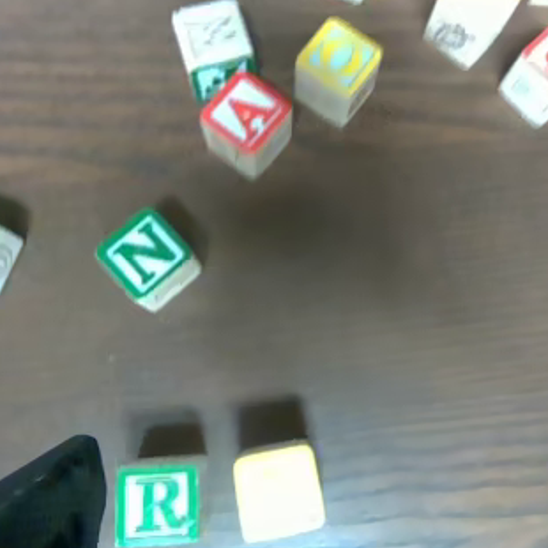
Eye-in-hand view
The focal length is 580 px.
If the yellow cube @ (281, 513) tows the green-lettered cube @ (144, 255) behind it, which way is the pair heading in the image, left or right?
Right.
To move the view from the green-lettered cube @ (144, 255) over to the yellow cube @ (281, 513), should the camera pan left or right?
Right.
